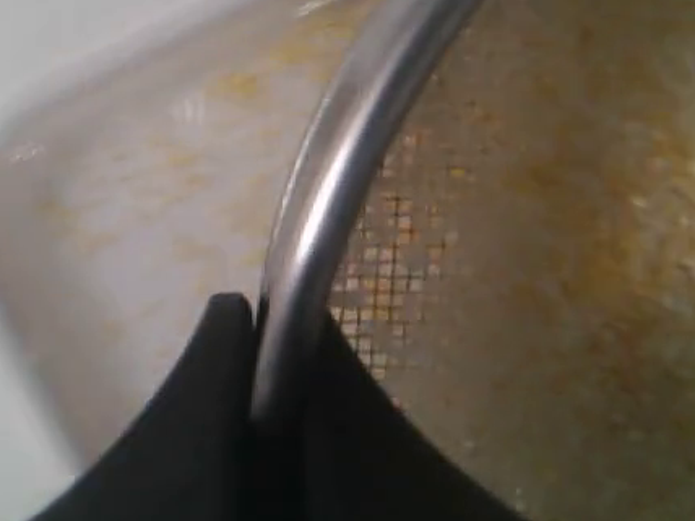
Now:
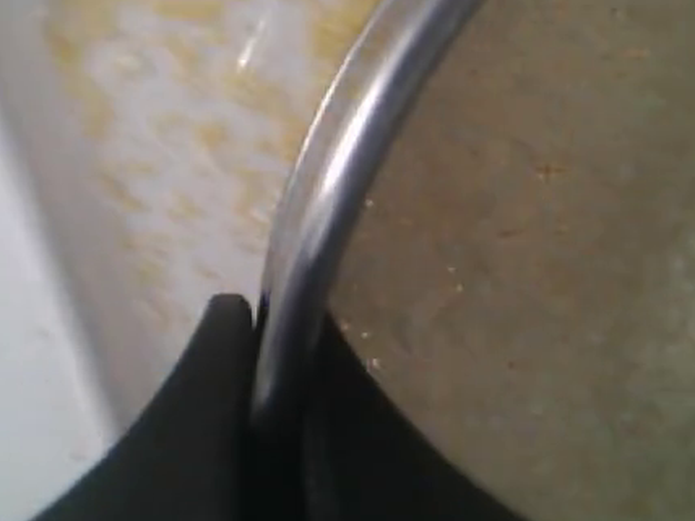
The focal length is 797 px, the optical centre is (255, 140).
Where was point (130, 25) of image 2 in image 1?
[128, 184]
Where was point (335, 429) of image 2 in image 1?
on the gripper
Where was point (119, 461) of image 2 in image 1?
on the gripper
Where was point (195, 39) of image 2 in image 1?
[192, 182]
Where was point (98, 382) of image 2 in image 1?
hidden
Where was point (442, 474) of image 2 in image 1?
on the gripper
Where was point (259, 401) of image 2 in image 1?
on the gripper
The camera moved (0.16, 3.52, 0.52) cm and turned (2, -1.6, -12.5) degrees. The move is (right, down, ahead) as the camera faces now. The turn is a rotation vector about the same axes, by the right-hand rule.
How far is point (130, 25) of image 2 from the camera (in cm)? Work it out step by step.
Same point in image 1: (128, 184)
Lens distortion: small
With the camera's turn undone = (128, 184) rotated by (-2, 1.6, 12.5) degrees = (141, 185)
Shift in y = 185 − 25 = 160 px
Pixels from centre = 185 − 140 = 45 px
Depth = (focal length × move down − pixels from centre × move ahead) ÷ shift = (797 × 3.52 − 45 × 0.52) ÷ 160 = (2805.44 − 23.4) ÷ 160 = 2782.04 ÷ 160 = 17.4 cm
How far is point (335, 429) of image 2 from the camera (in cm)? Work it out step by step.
Same point in image 1: it moves with the camera, so can't triangulate
Estimated depth ≈ 8.0 cm
